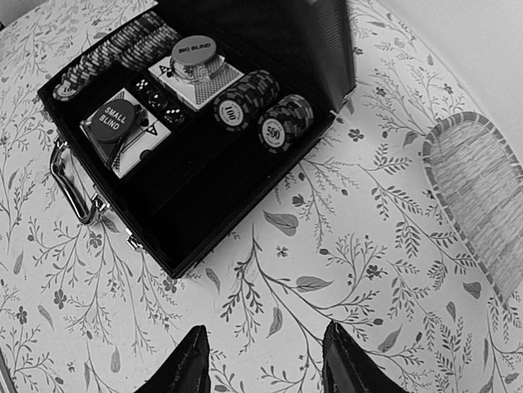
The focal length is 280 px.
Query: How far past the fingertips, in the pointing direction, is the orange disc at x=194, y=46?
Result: 9.8 in
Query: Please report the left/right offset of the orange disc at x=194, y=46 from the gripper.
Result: left: 2.9 in
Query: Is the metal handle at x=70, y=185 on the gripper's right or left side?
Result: left
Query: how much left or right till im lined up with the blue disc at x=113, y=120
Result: left: 5.6 in
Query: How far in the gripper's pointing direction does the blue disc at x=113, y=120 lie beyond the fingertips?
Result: 7.0 in
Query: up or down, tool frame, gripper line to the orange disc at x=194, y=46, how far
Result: up: 4.7 in
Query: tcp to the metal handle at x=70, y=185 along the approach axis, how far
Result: 6.7 in
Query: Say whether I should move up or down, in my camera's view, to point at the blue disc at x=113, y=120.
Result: up
